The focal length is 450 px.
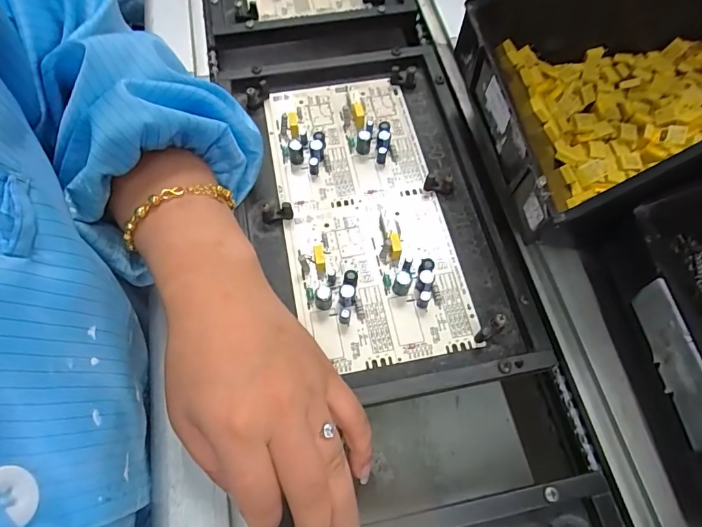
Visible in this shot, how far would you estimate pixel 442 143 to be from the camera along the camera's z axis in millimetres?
331

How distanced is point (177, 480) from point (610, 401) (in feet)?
0.752

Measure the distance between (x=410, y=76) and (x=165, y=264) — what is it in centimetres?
24.6

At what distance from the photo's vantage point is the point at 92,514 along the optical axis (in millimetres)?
169

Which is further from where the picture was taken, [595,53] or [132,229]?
[595,53]

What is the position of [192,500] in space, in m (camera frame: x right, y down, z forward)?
(-0.076, 0.114, 0.219)

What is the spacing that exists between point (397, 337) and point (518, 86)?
0.189 metres

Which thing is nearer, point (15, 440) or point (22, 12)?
point (15, 440)

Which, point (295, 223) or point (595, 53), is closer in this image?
point (295, 223)

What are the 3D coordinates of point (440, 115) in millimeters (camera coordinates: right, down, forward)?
(67, -111, 339)

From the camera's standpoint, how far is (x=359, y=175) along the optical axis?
0.319 meters

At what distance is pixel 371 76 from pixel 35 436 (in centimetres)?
31.8

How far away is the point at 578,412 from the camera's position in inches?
10.01

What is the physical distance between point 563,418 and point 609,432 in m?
0.023

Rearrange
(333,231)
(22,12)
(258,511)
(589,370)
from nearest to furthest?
1. (258,511)
2. (22,12)
3. (589,370)
4. (333,231)

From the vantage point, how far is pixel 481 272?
28.6cm

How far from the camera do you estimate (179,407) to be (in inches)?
7.63

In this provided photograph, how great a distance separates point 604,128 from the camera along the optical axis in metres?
0.316

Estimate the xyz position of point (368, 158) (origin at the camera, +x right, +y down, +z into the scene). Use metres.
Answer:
(0.012, -0.076, 0.325)

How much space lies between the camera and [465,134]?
324 mm

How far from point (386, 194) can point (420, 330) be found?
0.099 m

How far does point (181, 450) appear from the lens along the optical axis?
227 millimetres

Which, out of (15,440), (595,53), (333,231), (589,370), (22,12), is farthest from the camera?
(595,53)
